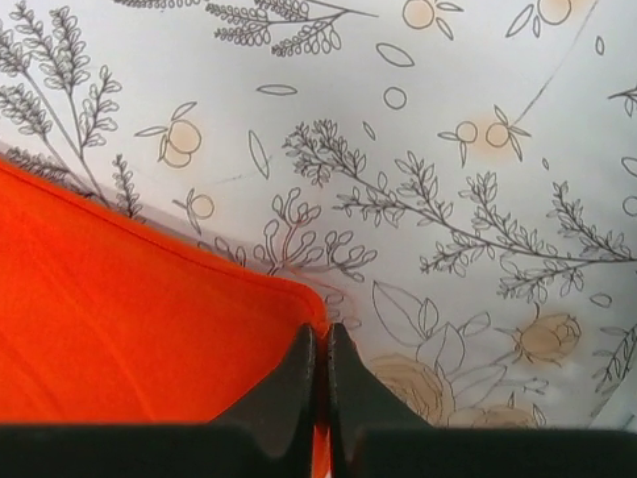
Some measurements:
**Question:** Depth of the point at 417,79 from the viewer?
A: 14.6 centimetres B: 6.9 centimetres
**Answer:** A

**Question:** What's the depth of the point at 111,223 in this frame?
A: 15.3 centimetres B: 31.8 centimetres C: 7.4 centimetres
**Answer:** A

**Question:** Is the point at 287,419 further away from the camera than the point at 62,98?
A: No B: Yes
**Answer:** A

**Question:** From this vantage point, how far off is the point at 573,296?
A: 8.3 centimetres B: 30.8 centimetres C: 16.0 centimetres
**Answer:** C

**Question:** How far is the point at 292,274 from where the picture was taken?
A: 33.7 centimetres B: 7.5 centimetres C: 71.5 centimetres D: 15.9 centimetres
**Answer:** D

**Question:** Range to the point at 86,237?
A: 8.1 centimetres B: 15.4 centimetres
**Answer:** B

**Question:** Checking: how far is the point at 111,223 from the point at 292,274?
A: 2.6 centimetres B: 5.6 centimetres
**Answer:** B

